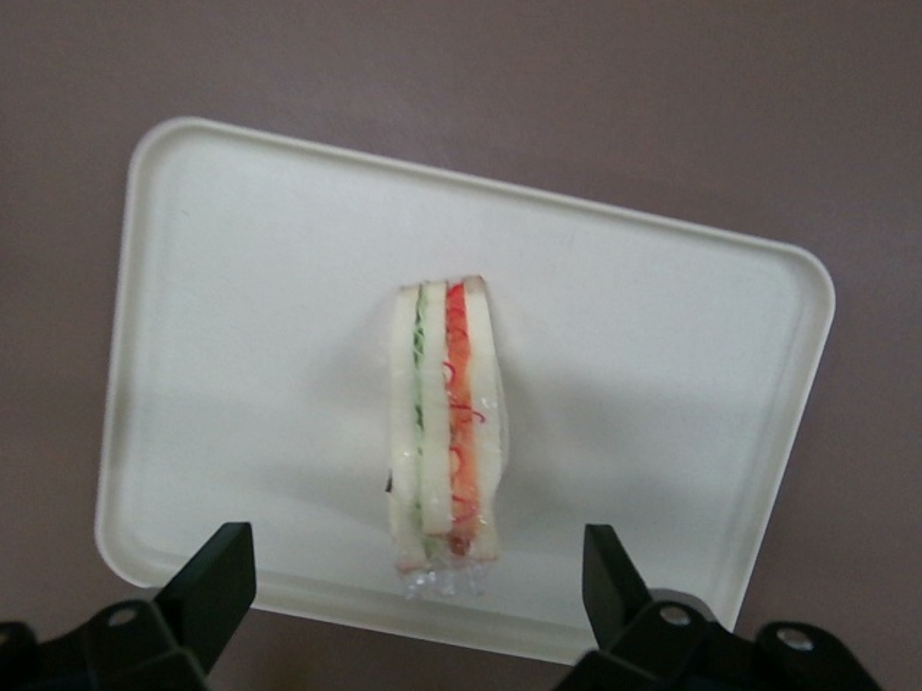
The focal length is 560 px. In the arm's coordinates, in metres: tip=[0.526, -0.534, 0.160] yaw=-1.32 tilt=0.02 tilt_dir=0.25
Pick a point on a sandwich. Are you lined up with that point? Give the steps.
Sandwich: pixel (448, 432)
Where the gripper would land: (437, 439)
Error right in the image ~ 0.005 m
Error up in the image ~ 0.003 m
Image right, in the arm's axes = (cos(yaw), sin(yaw)) = (cos(-1.32), sin(-1.32)) = (0.248, -0.969)
Image up, in the arm's axes = (-sin(yaw), cos(yaw)) = (0.969, 0.248)
Move = error right * image right + error up * image up = 0.005 * (0.248, -0.969) + 0.003 * (0.969, 0.248) = (0.004, -0.004) m
Goal = tip + move = (0.526, -0.534) + (0.004, -0.004) = (0.530, -0.538) m
Distance to move = sqrt(0.004**2 + (-0.004)**2) = 0.006 m
Lined up (within 0.02 m)? 0.006 < 0.02, so yes
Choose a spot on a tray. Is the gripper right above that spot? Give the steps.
Tray: pixel (231, 315)
Where the gripper would land: (437, 439)
Error right in the image ~ -0.115 m
Error up in the image ~ 0.053 m
Image right, in the arm's axes = (cos(yaw), sin(yaw)) = (cos(-1.32), sin(-1.32)) = (0.248, -0.969)
Image up, in the arm's axes = (-sin(yaw), cos(yaw)) = (0.969, 0.248)
Move = error right * image right + error up * image up = -0.115 * (0.248, -0.969) + 0.053 * (0.969, 0.248) = (0.023, 0.125) m
Goal = tip + move = (0.526, -0.534) + (0.023, 0.125) = (0.549, -0.409) m
Distance to move = sqrt(0.023**2 + 0.125**2) = 0.127 m
Lined up (within 0.02 m)? 0.127 >= 0.02, so no
